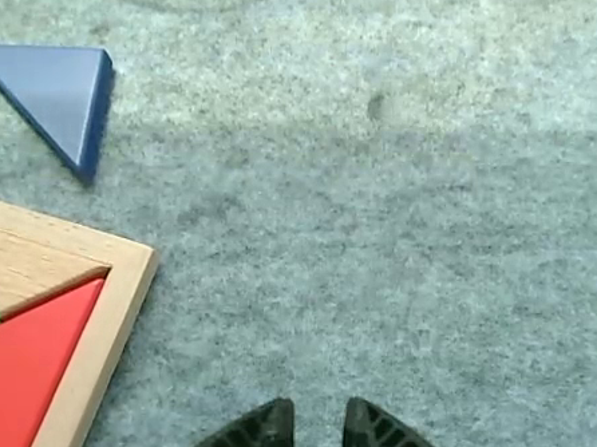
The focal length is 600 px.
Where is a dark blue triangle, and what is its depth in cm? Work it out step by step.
Location: (59, 87)
Edge pixels: (24, 117), (100, 48)
Span in pixels = √((100 - 24)² + (117 - 48)²) = 103 px
True span ≈ 3.4 cm
Distance = focal length · true span / span in pixels = 600 · 3.4 / 103 = 19.8 cm
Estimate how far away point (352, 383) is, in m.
0.175
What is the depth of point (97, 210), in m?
0.193
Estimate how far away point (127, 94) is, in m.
0.207
